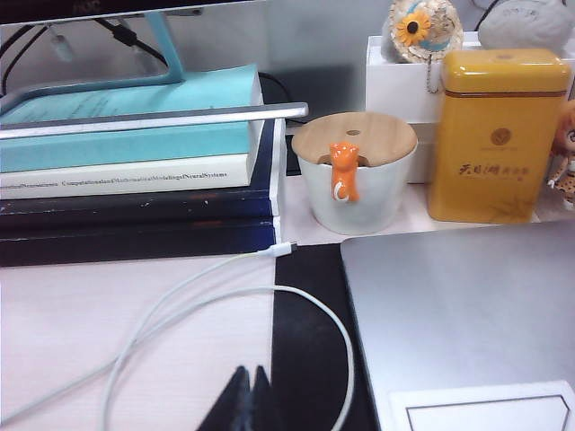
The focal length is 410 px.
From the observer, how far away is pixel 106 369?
264mm

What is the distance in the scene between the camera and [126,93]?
427 millimetres

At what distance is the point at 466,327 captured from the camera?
9.58 inches

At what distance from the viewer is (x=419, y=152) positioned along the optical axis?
0.398 metres

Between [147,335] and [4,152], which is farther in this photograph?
[4,152]

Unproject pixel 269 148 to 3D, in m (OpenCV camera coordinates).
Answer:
(-0.024, -0.066, 0.412)

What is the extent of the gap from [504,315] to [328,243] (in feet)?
0.475

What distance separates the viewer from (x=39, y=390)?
25.4 cm

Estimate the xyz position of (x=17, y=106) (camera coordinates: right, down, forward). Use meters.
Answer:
(-0.283, -0.111, 0.421)

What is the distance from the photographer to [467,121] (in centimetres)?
31.8

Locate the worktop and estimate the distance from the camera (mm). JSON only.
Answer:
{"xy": [72, 322], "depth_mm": 300}

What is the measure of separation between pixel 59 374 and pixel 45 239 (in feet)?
0.436

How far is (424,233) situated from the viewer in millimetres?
319

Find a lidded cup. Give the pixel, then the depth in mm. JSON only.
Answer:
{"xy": [355, 184], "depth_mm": 313}

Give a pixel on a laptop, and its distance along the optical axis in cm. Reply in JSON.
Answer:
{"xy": [459, 306], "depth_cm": 25.7}

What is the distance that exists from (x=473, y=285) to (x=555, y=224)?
10.2cm

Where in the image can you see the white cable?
(321,306)

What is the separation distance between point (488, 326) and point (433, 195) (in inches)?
5.85

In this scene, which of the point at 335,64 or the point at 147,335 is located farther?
the point at 335,64

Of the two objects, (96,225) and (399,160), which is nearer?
(399,160)

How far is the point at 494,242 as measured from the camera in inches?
11.97

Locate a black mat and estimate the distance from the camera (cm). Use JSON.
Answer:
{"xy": [306, 270], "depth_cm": 32.4}
